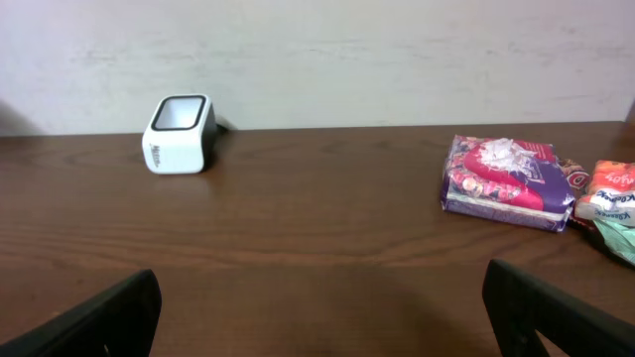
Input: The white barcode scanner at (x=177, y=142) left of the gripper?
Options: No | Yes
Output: Yes
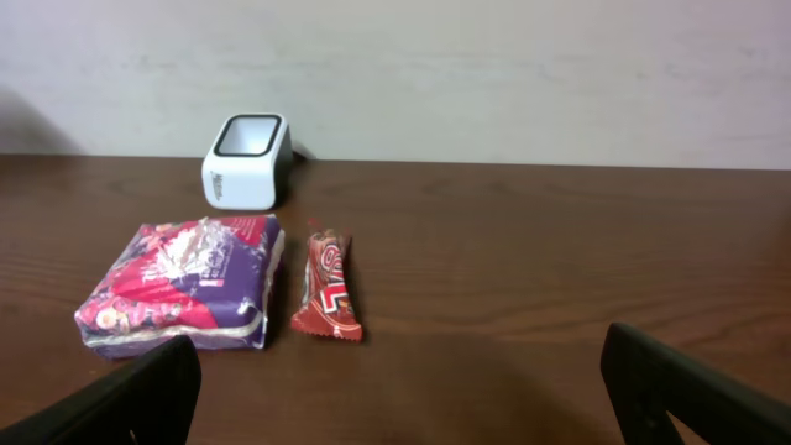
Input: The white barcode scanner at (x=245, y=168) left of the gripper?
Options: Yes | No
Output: Yes
